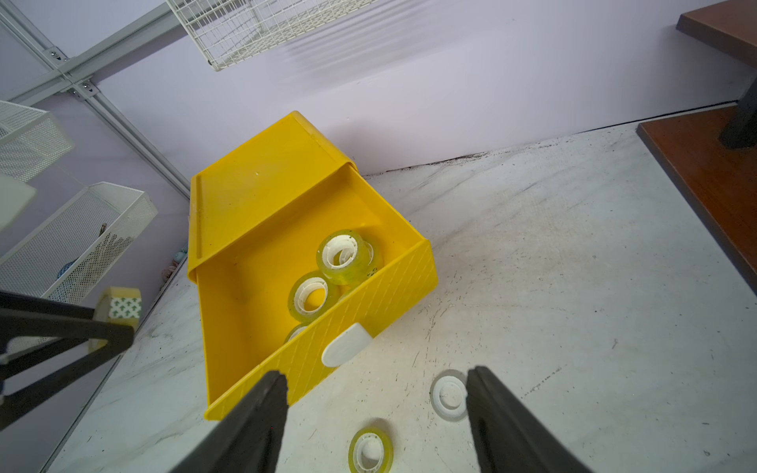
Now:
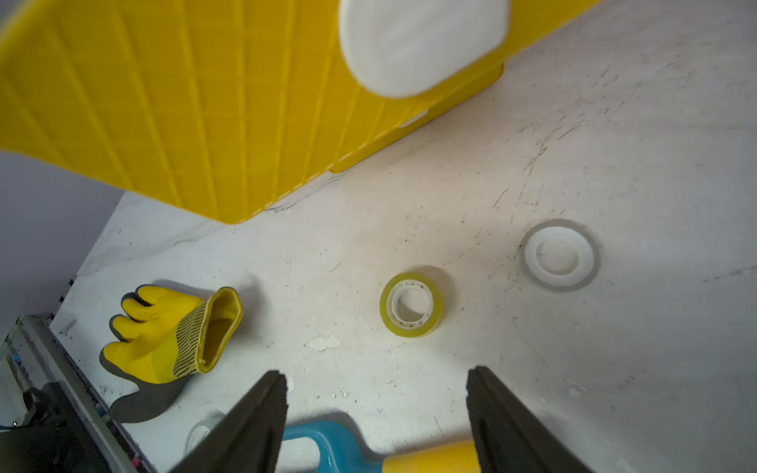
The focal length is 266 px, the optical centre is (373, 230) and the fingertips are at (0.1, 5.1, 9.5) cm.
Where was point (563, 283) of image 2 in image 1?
[457, 414]
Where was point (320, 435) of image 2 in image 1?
out of view
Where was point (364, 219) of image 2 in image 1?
[331, 388]
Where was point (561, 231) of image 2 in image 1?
[450, 378]
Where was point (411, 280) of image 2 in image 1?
[367, 433]
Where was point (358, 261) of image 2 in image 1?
[329, 424]
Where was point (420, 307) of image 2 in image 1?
[376, 454]
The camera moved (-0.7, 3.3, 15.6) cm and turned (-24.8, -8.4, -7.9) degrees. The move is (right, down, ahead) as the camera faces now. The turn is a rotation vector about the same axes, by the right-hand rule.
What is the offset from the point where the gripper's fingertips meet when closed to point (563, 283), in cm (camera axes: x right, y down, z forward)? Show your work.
Same point in image 1: (457, 414)
Lens distortion: small
Without the rotation = (457, 414) rotated by (24.8, 8.4, 7.9) degrees = (467, 291)
Parallax in x = 467 - 563 = -96 px
Pixels from centre = 467 - 373 = 94 px
Depth = (focal length · move right - pixels from centre · move ahead) / parallax = (266 · (-0.7) - 94 · 15.6) / (-96) = (-186.2 - 1466.4) / (-96) = -1652.6 / (-96) = 17.2 cm
Right of the camera ≈ 12.3 cm
Down from the camera ≈ 3.2 cm
Offset = (right, down, depth) - fingertips = (12.3, 3.2, 17.2) - (0.1, 5.1, 9.5) = (12.2, -1.9, 7.7) cm
Between the fingers? no
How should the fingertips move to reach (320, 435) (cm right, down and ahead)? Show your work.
Same point in image 1: out of view, so can't triangulate
Estimated depth ≈ 19.7 cm
Right of the camera ≈ -4.0 cm
Down from the camera ≈ 14.2 cm
Offset = (right, down, depth) - fingertips = (-4.0, 14.2, 19.7) - (0.1, 5.1, 9.5) = (-4.1, 9.1, 10.2) cm
Between the fingers? no
